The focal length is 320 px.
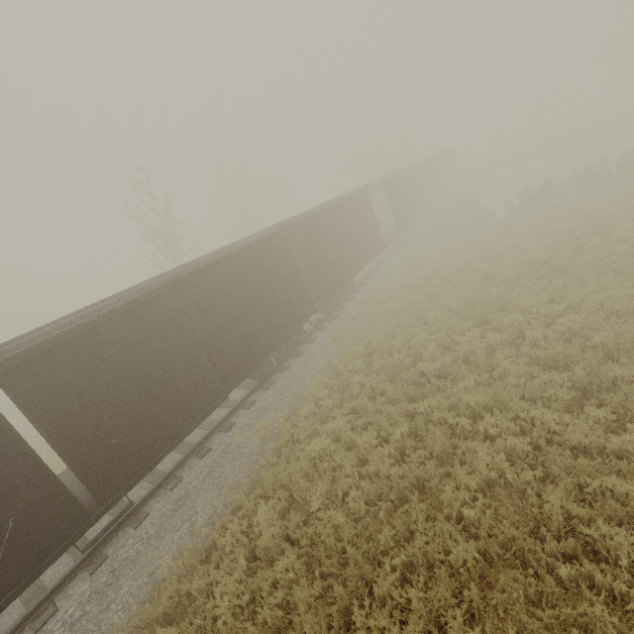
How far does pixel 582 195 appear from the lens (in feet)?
58.7

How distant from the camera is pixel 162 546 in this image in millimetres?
6949

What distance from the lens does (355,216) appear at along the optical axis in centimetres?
1714

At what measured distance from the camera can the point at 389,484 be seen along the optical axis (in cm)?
608

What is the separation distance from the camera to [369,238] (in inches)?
714

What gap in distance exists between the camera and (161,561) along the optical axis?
21.9 feet

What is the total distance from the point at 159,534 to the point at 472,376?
27.2ft

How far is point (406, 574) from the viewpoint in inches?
196

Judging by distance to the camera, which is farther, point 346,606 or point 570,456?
point 570,456

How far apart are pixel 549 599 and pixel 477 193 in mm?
31760

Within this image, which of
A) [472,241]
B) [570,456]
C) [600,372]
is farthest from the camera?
[472,241]

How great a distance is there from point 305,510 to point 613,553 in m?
5.04

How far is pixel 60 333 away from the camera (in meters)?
6.38

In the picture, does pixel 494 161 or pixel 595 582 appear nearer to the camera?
pixel 595 582

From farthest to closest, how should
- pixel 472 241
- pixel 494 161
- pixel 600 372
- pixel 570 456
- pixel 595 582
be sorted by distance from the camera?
pixel 494 161 > pixel 472 241 > pixel 600 372 > pixel 570 456 > pixel 595 582

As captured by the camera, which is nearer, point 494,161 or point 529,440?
point 529,440

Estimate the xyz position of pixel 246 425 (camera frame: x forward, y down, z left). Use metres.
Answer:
(9.87, 3.38, 2.20)

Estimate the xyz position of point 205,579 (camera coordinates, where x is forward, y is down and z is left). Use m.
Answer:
(6.19, 5.12, 2.18)

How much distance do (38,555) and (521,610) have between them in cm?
796

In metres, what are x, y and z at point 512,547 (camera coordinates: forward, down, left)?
(4.45, 3.23, -2.75)

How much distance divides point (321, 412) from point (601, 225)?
13.5 meters

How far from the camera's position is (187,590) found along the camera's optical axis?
6105 millimetres
